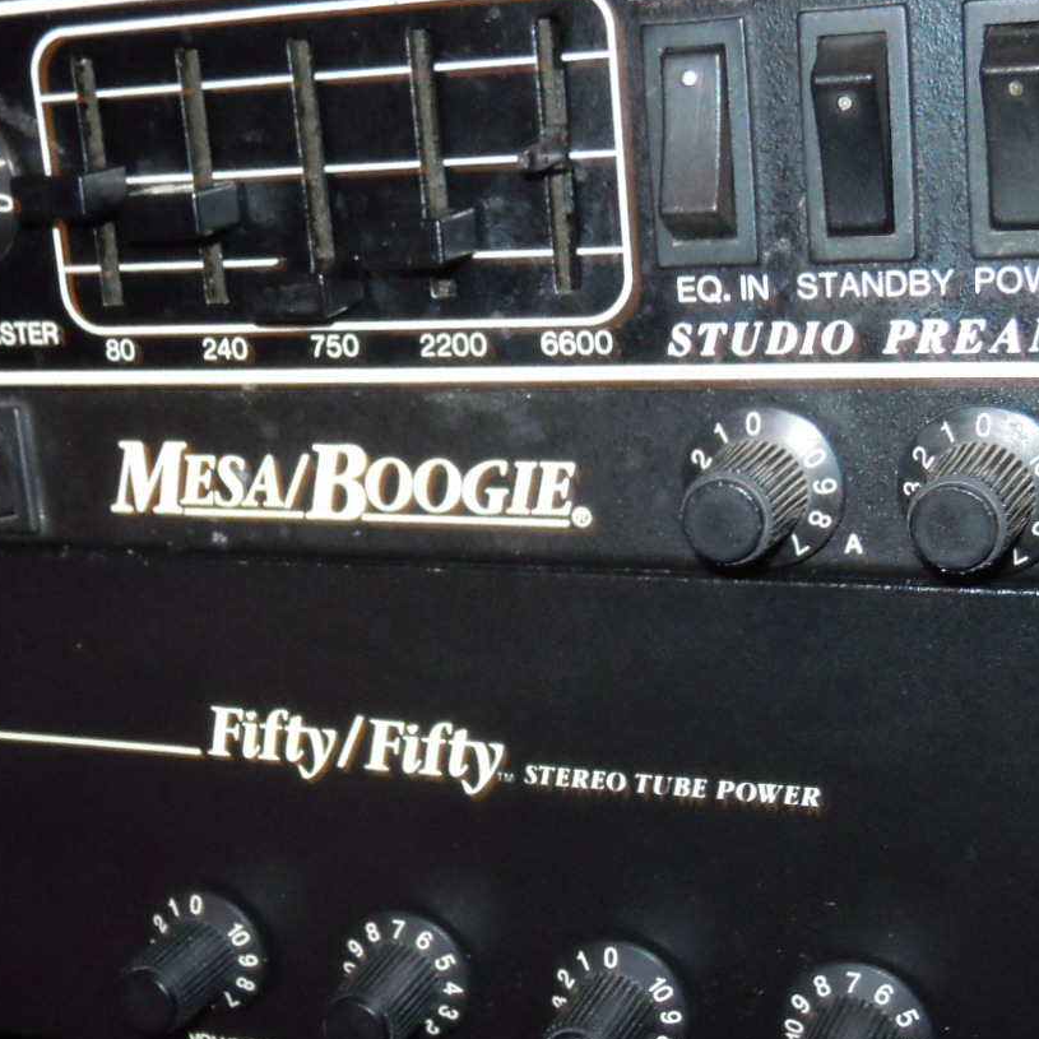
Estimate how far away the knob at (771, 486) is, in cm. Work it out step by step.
Endpoints: (683, 496), (843, 494)
True size ~ 2.1 cm
Size in the image = sqrt((843 - 683)**2 + (496 - 494)**2) = 160 px
Focal length ~ 2110 px
Depth = focal length * true size / size in the image = 2110 * 2.1 / 160 = 27.7 cm
